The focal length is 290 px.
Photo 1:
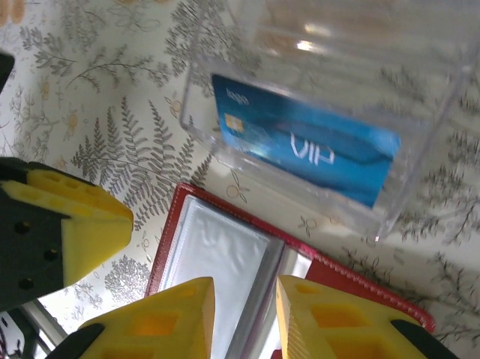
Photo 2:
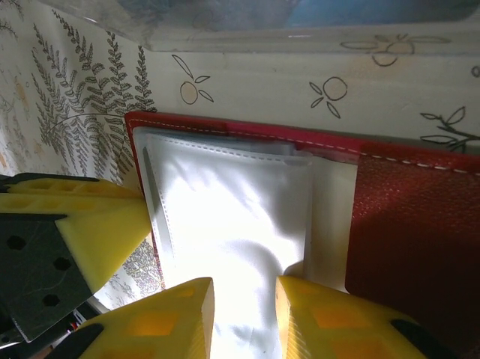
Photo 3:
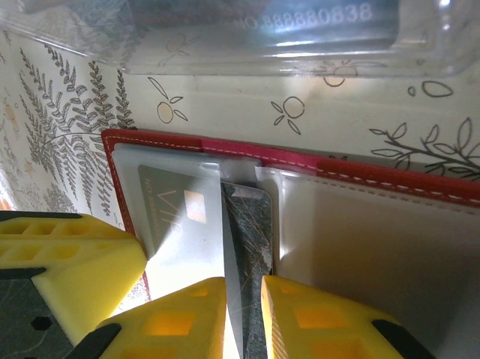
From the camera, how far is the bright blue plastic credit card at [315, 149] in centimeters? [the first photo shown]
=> 12.5
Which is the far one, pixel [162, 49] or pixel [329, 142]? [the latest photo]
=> pixel [162, 49]
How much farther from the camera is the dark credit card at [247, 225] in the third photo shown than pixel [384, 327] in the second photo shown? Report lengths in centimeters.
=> 3.1
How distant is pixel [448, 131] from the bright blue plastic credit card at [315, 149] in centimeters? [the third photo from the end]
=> 6.0
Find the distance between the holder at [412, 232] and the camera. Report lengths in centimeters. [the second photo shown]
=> 6.8
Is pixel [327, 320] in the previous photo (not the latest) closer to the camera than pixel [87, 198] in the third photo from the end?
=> Yes.
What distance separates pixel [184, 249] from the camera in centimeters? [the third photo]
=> 11.6
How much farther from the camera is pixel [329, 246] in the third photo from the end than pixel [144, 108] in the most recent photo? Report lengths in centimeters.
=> 4.1
